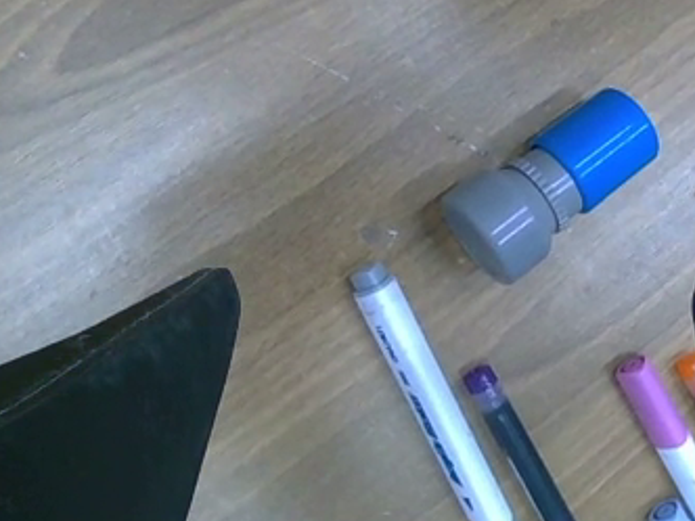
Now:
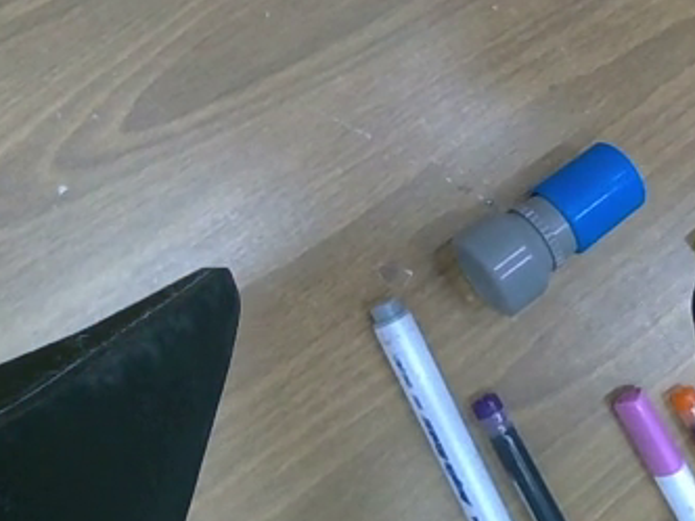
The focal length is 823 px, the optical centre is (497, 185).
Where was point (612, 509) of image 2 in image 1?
[611, 482]
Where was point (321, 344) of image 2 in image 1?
[295, 314]
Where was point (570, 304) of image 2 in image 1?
[570, 266]
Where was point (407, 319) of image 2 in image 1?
[392, 286]
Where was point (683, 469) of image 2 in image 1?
[687, 442]
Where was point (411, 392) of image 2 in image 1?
[397, 367]
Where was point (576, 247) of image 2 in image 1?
[582, 207]
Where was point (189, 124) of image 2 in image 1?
[136, 64]
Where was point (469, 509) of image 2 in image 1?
[461, 489]
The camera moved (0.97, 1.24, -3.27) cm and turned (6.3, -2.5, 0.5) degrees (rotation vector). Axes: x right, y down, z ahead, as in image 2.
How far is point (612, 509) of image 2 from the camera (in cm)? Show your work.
Match in image 1: (611, 482)
Lens distortion: small
With the camera's turn undone = (611, 482) rotated by (-6.3, 2.5, -0.5) degrees = (657, 590)
Shift in y = 590 - 509 = 81 px
Pixels from centre = 590 - 185 = 405 px
Depth = (focal length · move down - pixels from centre · move ahead) / shift = (823 · 1.24 - 405 · (-3.27)) / 81 = (1020.52 - (-1324.35)) / 81 = 2344.87 / 81 = 28.9 cm
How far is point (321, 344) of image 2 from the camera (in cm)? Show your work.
Match in image 1: (295, 314)
Lens distortion: small
With the camera's turn undone = (295, 314) rotated by (-6.3, 2.5, -0.5) degrees = (330, 409)
Shift in y = 409 - 344 = 65 px
Pixels from centre = 409 - 185 = 224 px
Depth = (focal length · move down - pixels from centre · move ahead) / shift = (823 · 1.24 - 224 · (-3.27)) / 65 = (1020.52 - (-732.48)) / 65 = 1753 / 65 = 27.0 cm
